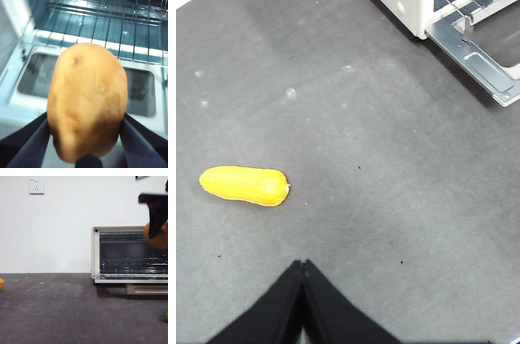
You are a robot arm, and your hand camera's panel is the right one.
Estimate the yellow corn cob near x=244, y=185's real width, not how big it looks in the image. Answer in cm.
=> 4.4 cm.
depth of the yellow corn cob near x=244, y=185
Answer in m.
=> 0.478 m.
